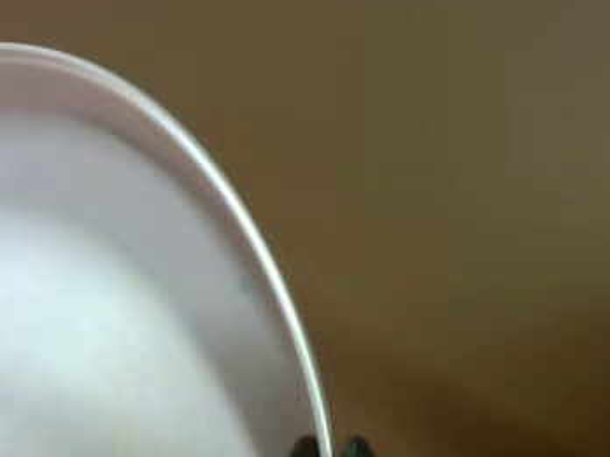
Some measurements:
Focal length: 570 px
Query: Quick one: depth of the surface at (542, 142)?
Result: 0.555 metres
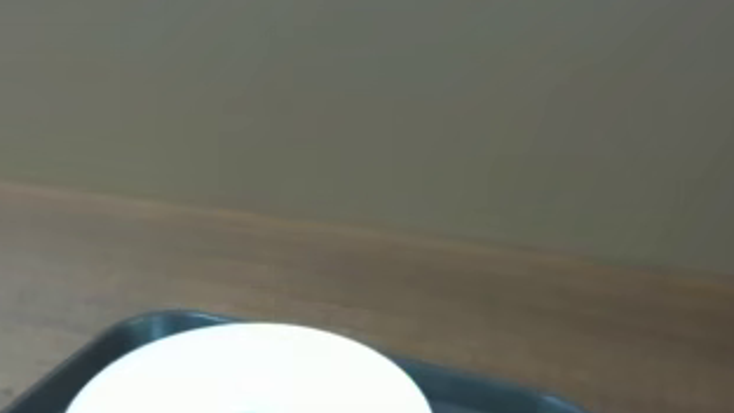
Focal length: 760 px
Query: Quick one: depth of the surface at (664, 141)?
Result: 0.569 metres
